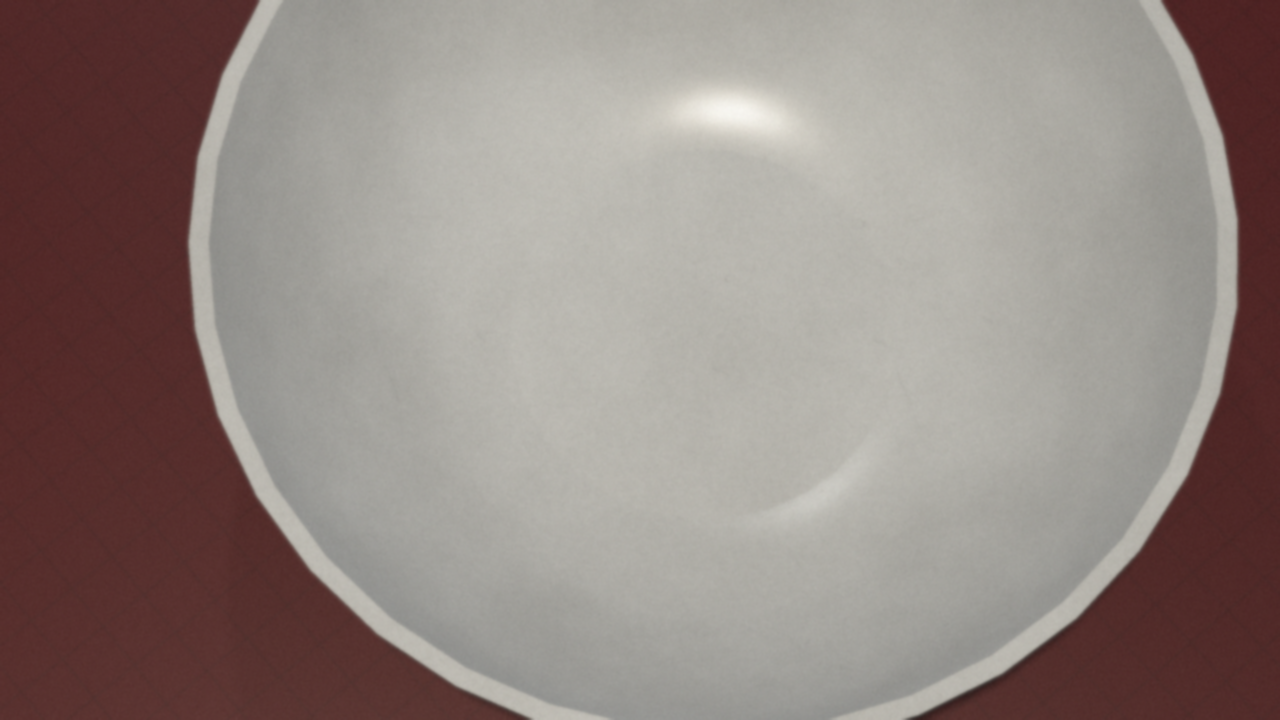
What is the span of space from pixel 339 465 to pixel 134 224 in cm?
7.0

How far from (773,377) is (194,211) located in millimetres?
105

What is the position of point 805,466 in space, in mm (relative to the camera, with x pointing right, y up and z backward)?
(27, -18, -533)

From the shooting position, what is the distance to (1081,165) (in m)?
0.524

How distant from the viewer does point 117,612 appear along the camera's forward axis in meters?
0.528

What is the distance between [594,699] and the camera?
484 millimetres

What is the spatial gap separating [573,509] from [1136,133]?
11.0 centimetres

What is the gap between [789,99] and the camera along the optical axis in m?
0.549

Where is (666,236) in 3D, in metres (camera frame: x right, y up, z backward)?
(0.004, 0.021, -0.544)

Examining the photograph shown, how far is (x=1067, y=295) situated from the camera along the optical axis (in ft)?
1.723

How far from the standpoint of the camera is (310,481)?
19.50 inches

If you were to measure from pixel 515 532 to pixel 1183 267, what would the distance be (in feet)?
0.379

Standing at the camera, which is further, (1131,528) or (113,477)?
(113,477)

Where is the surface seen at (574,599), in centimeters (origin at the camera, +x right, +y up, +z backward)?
(-1.1, -3.9, -51.6)

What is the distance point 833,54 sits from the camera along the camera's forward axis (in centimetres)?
54.5

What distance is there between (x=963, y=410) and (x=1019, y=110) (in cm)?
5.1

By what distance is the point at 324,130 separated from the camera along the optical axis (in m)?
0.520

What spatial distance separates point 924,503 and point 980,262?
4.3 cm

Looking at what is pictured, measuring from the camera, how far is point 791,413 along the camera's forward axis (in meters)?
0.535

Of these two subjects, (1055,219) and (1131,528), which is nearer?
(1131,528)
